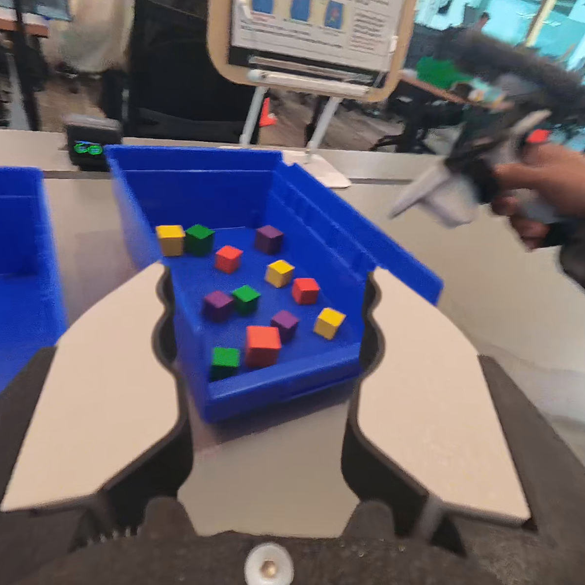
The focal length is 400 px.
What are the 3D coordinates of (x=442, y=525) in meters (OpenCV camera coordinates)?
(0.023, 0.037, 0.063)

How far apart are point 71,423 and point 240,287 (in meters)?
0.32

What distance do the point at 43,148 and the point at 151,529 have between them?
685mm

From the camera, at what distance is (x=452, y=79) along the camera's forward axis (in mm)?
2461

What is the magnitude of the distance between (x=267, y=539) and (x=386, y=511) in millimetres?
19

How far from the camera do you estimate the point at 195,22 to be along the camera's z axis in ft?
3.76

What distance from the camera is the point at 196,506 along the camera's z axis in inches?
9.60

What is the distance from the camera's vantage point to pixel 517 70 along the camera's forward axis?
350 millimetres

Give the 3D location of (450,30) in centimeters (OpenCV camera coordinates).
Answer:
(143.3, -239.3, 373.6)

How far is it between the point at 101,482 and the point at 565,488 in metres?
0.07

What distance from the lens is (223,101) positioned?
137.8cm

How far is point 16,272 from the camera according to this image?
36.1cm

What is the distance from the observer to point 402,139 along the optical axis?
9.344 ft

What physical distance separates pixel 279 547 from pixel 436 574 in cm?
2.0

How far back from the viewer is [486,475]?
66 millimetres

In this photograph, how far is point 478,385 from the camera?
3.28 inches

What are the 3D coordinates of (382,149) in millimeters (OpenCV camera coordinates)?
(832, -1337, 3787)
